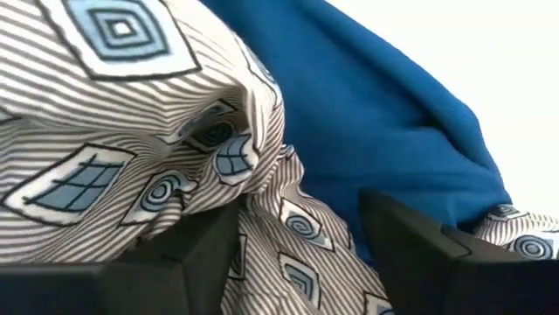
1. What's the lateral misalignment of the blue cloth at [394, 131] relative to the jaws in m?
right by 0.036 metres
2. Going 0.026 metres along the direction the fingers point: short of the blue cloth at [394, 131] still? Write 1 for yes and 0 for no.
0
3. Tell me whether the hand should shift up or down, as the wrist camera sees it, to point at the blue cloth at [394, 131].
up
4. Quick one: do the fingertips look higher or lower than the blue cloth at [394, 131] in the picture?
lower
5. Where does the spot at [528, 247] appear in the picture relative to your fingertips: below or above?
below
